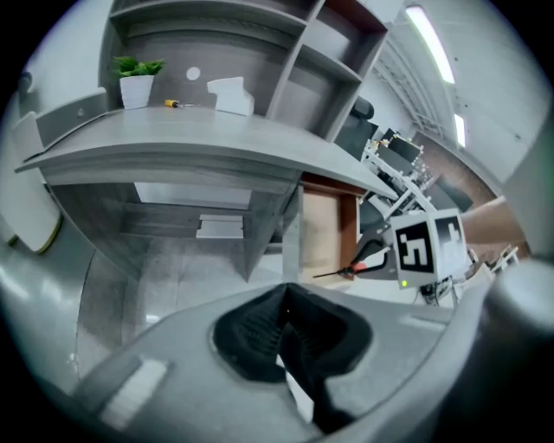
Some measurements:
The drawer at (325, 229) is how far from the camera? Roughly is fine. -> The distance between the lens and the drawer at (325, 229) is 33cm.
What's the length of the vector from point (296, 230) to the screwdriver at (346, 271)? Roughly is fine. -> The distance from point (296, 230) to the screwdriver at (346, 271) is 14cm.
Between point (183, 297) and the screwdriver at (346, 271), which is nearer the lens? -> Of point (183, 297) and the screwdriver at (346, 271), the one nearer the lens is the screwdriver at (346, 271).
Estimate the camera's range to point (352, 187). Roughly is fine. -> Relative to the camera, point (352, 187) sits at a depth of 28cm.
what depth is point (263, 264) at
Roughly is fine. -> The depth of point (263, 264) is 62cm.
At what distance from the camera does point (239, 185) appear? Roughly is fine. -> Looking through the camera, point (239, 185) is about 21cm away.
